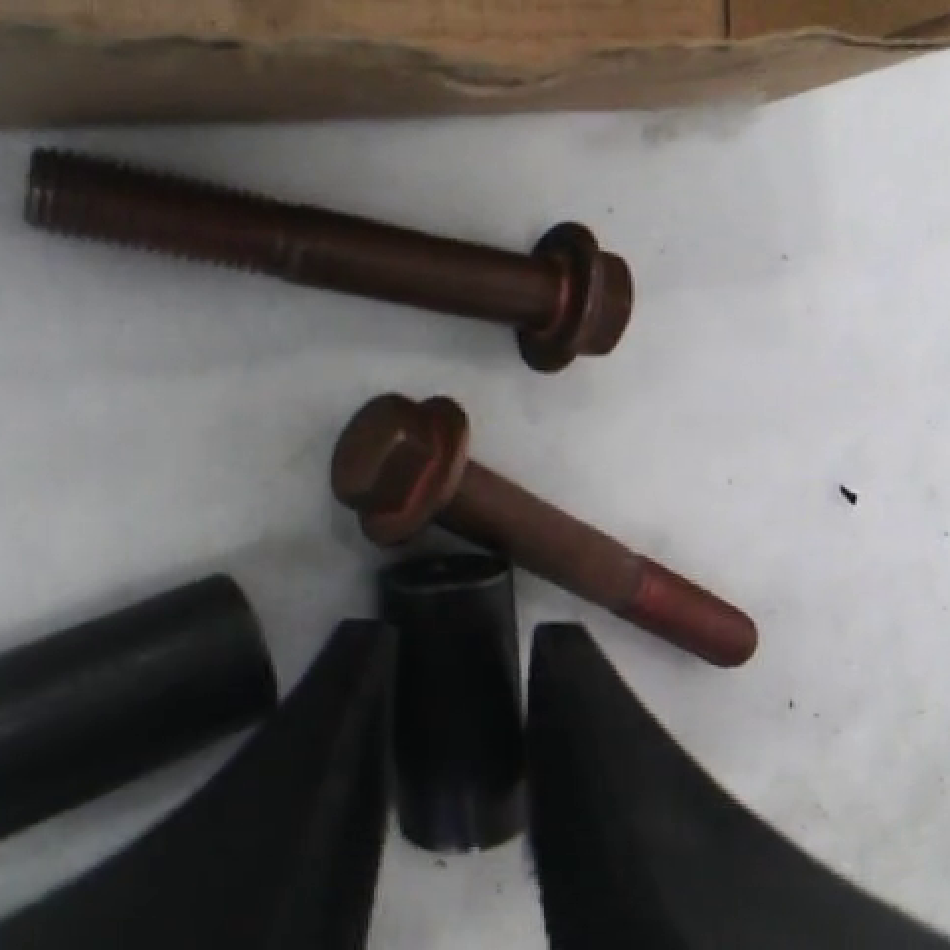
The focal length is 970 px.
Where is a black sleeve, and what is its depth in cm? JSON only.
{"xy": [450, 731], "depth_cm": 11.1}
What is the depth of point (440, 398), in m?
0.124
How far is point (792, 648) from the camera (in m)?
0.163
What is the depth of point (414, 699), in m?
0.111
